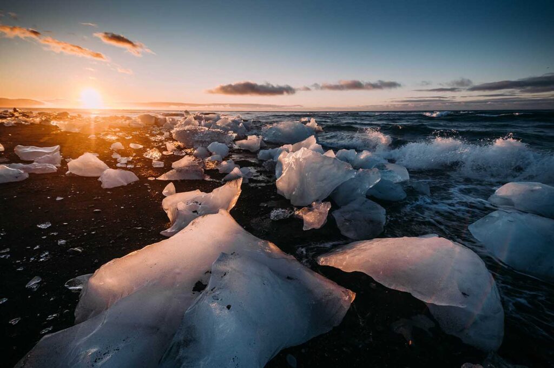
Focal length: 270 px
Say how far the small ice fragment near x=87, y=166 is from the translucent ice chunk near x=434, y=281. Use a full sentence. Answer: The Euclidean distance from the small ice fragment near x=87, y=166 to the translucent ice chunk near x=434, y=281 measures 10 feet.
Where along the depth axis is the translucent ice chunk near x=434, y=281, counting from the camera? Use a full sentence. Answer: The range from the camera to the translucent ice chunk near x=434, y=281 is 4 feet.
